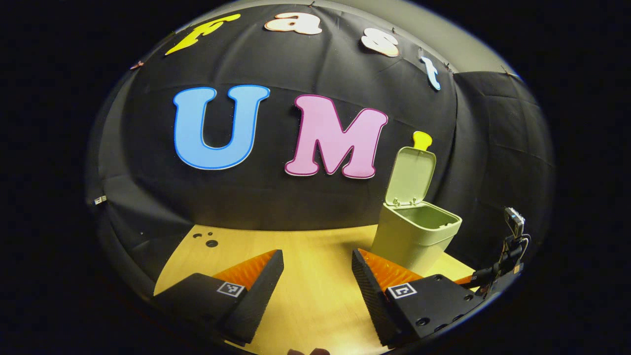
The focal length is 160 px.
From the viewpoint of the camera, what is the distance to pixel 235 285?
0.066 m

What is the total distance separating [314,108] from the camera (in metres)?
0.447

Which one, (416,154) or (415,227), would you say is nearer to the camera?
(415,227)

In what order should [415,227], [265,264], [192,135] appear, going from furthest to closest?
[192,135]
[415,227]
[265,264]

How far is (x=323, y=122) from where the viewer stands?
1.548 ft

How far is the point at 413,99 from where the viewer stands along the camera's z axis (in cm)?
54.7

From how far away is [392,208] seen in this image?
0.408 meters

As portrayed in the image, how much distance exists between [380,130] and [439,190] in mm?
690

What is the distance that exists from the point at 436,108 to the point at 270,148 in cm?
90.6

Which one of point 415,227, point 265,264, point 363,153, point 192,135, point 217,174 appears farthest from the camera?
point 363,153

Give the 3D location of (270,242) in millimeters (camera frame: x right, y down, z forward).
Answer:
(-177, 274, 551)

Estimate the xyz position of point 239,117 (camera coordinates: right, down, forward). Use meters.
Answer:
(-0.224, -0.209, 0.390)

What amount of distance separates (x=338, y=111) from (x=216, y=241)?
0.708 meters

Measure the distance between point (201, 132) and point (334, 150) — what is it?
0.439 metres

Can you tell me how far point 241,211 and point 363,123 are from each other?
1.907 feet

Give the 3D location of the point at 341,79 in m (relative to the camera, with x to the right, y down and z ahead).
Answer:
(0.087, -0.399, 0.437)

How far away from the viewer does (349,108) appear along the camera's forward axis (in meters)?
0.483

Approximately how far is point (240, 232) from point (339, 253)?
414mm

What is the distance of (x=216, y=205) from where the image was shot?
1.641 feet

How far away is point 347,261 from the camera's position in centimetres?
47.8

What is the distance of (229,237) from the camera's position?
53.2 cm

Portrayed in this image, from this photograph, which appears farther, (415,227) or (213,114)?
(213,114)

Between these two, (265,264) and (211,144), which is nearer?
(265,264)
